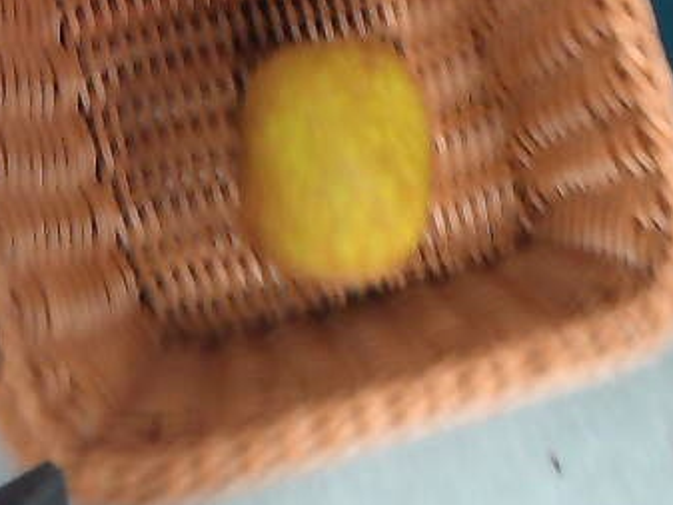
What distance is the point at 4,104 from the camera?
0.845 feet

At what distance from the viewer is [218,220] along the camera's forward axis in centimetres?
29.2

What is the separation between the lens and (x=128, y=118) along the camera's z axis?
29.3 cm

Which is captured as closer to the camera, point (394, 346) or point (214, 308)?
point (394, 346)

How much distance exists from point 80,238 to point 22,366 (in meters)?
0.05

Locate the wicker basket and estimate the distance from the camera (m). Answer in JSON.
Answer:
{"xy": [12, 184], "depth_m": 0.250}

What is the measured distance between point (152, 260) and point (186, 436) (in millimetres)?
70

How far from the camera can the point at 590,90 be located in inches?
10.34

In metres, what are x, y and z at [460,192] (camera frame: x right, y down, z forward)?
(0.041, -0.020, 0.296)

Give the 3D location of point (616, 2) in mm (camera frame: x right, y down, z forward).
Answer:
(78, -70, 249)

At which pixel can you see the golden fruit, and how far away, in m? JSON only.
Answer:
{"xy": [336, 160], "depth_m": 0.248}

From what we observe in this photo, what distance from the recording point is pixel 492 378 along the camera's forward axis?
24.0 centimetres

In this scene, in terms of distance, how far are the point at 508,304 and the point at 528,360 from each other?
0.092 ft

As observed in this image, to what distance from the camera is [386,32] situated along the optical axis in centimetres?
30.1

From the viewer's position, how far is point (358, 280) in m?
0.26

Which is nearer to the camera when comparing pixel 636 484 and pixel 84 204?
pixel 84 204

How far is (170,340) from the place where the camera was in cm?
29.3

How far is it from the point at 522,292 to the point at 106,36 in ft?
0.50

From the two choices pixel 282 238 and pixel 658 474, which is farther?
pixel 658 474
